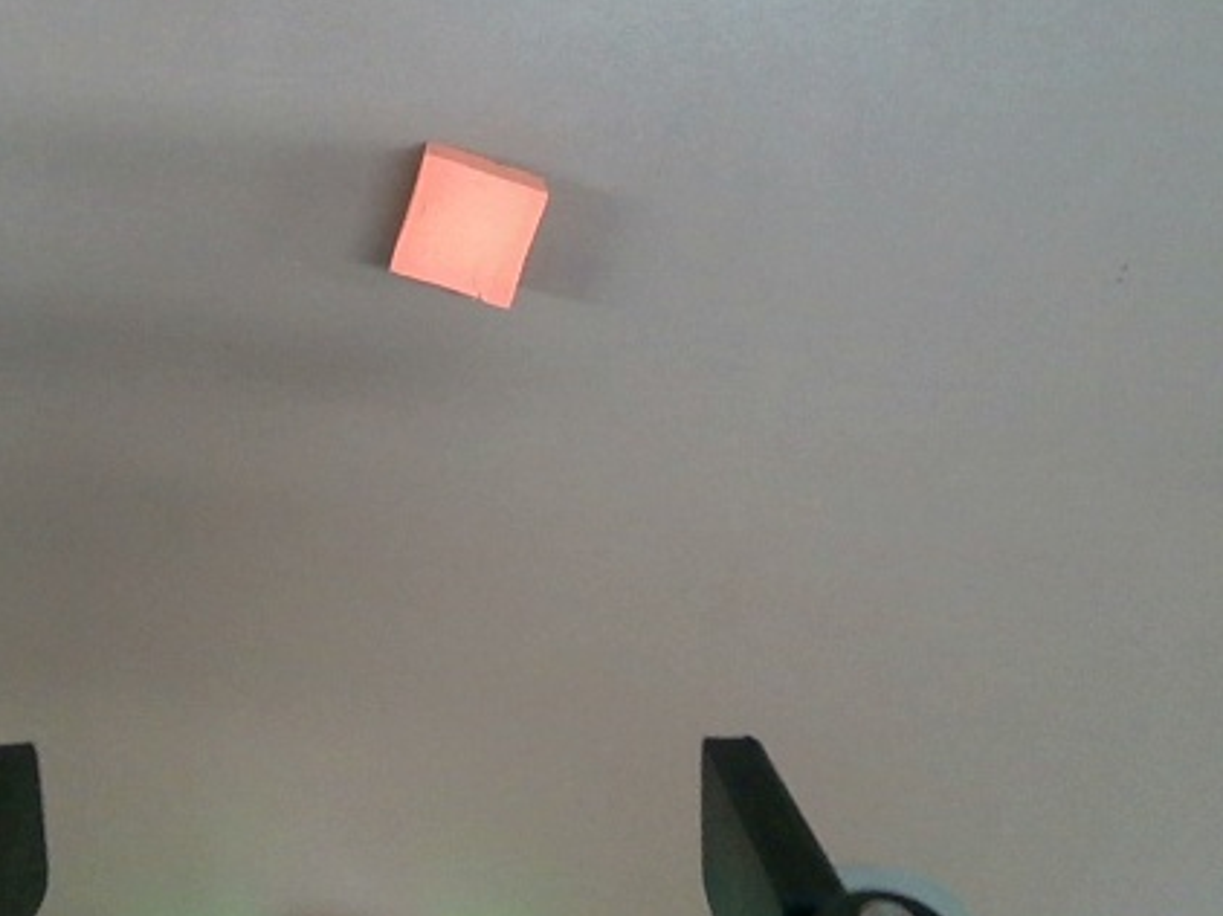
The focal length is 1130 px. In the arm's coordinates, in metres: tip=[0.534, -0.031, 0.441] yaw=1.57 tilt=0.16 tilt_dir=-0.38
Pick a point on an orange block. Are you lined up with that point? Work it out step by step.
Orange block: pixel (476, 224)
Spot straight below the gripper: (465, 258)
Offset right in the image ≈ 0.005 m
Offset up in the image ≈ 0.017 m
Image right, in the arm's axes = (cos(yaw), sin(yaw)) = (cos(1.57), sin(1.57)) = (0.001, 1.000)
Image up, in the arm's axes = (-sin(yaw), cos(yaw)) = (-1.000, 0.001)
Move = offset right × image right + offset up × image up = 0.005 × (0.001, 1.000) + 0.017 × (-1.000, 0.001) = (-0.017, 0.005) m
New position = tip + move = (0.534, -0.031) + (-0.017, 0.005) = (0.517, -0.026) m
Length of the move = √((-0.017)² + 0.005²) = 0.018 m
Lined up (within 0.02 m)? 0.018 < 0.02, so yes
